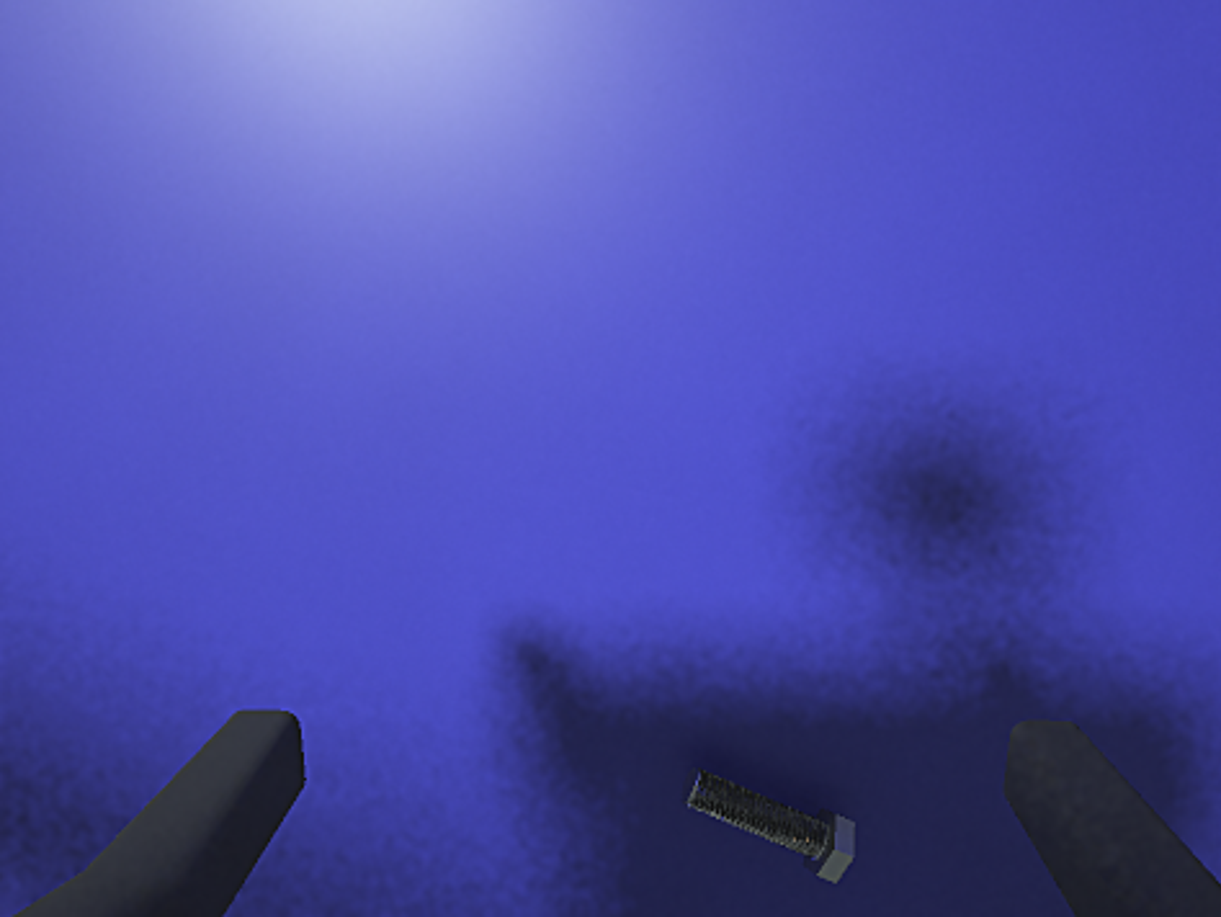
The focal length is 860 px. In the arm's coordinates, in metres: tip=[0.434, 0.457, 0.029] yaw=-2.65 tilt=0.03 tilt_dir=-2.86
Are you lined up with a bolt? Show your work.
Bolt: at (776, 822)
Going straight down, the gripper lands at: (648, 535)
Offset right in the picture ≈ 0.027 m
Offset up in the picture ≈ -0.060 m
Picture right, in the arm's axes = (cos(yaw), sin(yaw)) = (cos(-2.65), sin(-2.65)) = (-0.882, -0.472)
Picture up, in the arm's axes = (-sin(yaw), cos(yaw)) = (0.472, -0.882)
Move = offset right * picture right + offset up * picture up = 0.027 * (-0.882, -0.472) + (-0.060) * (0.472, -0.882) = (-0.052, 0.040) m
New position = tip + move = (0.434, 0.457) + (-0.052, 0.040) = (0.382, 0.497) m
Length of the move = sqrt((-0.052)^2 + 0.040^2) = 0.066 m
Lined up (within 0.02 m)? 0.066 >= 0.02, so no
